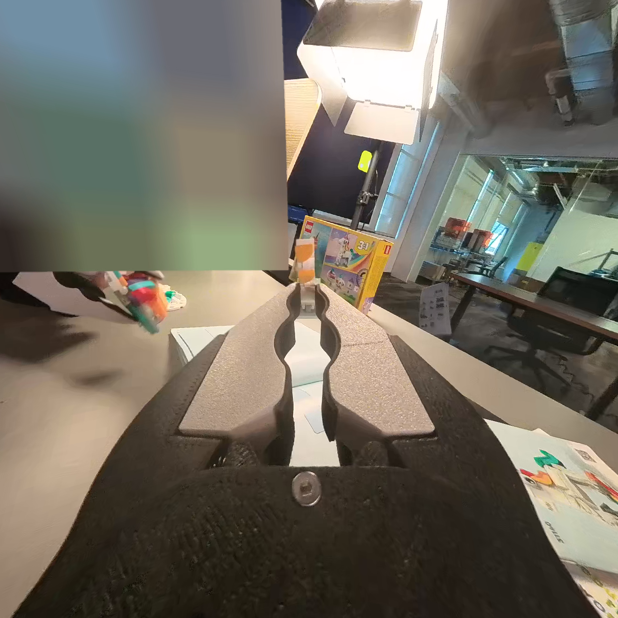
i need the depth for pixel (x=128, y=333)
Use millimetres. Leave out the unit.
261
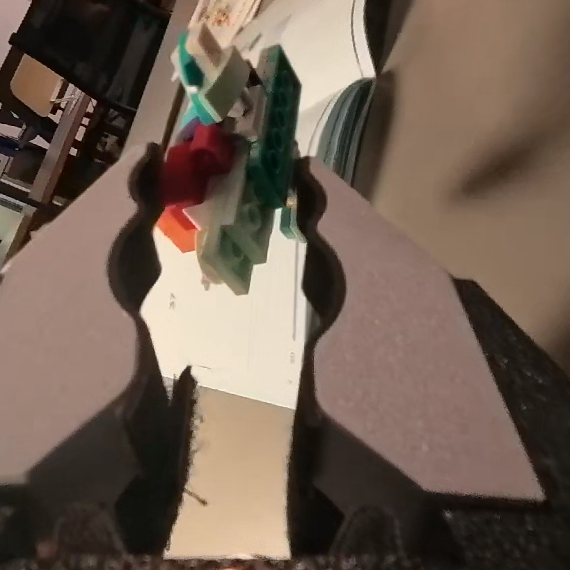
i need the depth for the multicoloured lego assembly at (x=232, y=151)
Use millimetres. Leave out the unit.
129
